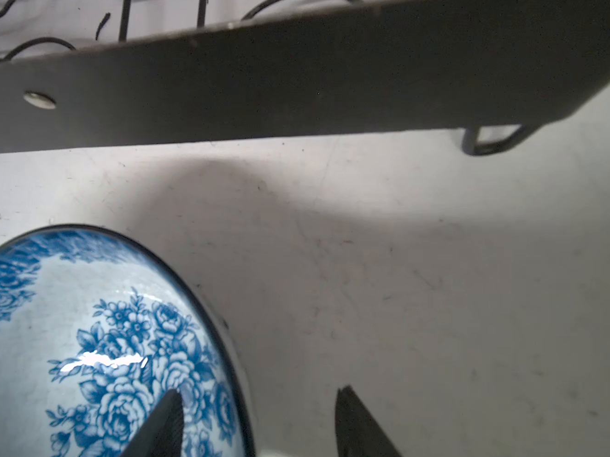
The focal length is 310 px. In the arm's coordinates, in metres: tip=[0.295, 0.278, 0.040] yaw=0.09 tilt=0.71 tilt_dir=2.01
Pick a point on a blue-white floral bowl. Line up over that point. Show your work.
Blue-white floral bowl: at (34, 361)
Going straight down, the gripper lands at: (277, 377)
Gap right in the image ≈ -0.094 m
Gap up in the image ≈ 0.006 m
Image right, in the arm's axes = (cos(yaw), sin(yaw)) = (cos(0.09), sin(0.09)) = (0.996, 0.090)
Image up, in the arm's axes = (-sin(yaw), cos(yaw)) = (-0.090, 0.996)
Move = gap right * image right + gap up * image up = -0.094 * (0.996, 0.090) + 0.006 * (-0.090, 0.996) = (-0.094, -0.002) m
New position = tip + move = (0.295, 0.278) + (-0.094, -0.002) = (0.201, 0.276) m
Length of the move = sqrt((-0.094)^2 + (-0.002)^2) = 0.094 m
Lined up before the move (within 0.02 m)? 0.094 >= 0.02, so no
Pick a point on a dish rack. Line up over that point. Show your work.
Dish rack: at (296, 75)
Going straight down, the gripper lands at: (277, 377)
Gap right in the image ≈ 0.021 m
Gap up in the image ≈ 0.078 m
Image right, in the arm's axes = (cos(yaw), sin(yaw)) = (cos(0.09), sin(0.09)) = (0.996, 0.090)
Image up, in the arm's axes = (-sin(yaw), cos(yaw)) = (-0.090, 0.996)
Move = gap right * image right + gap up * image up = 0.021 * (0.996, 0.090) + 0.078 * (-0.090, 0.996) = (0.014, 0.080) m
New position = tip + move = (0.295, 0.278) + (0.014, 0.080) = (0.309, 0.358) m
Length of the move = sqrt(0.014^2 + 0.080^2) = 0.081 m
Lined up before the move (within 0.02 m)? 0.081 >= 0.02, so no
